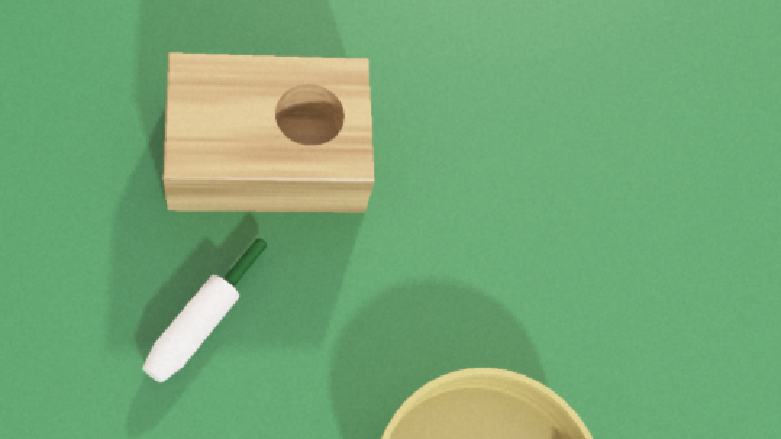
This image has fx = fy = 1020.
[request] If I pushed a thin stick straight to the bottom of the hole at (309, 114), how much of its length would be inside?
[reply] 1.6 centimeters.
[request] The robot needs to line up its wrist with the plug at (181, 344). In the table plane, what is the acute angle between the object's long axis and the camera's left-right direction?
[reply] 56°.
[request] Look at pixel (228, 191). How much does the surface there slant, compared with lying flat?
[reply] 90°.
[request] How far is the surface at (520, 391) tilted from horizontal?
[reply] 88°.
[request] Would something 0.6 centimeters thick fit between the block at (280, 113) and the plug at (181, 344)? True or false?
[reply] True.
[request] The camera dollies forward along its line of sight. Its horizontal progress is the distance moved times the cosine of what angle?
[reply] 66°.
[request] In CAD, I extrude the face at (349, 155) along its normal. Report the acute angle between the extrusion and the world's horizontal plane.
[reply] 90°.
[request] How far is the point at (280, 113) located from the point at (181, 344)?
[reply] 7.8 centimeters.
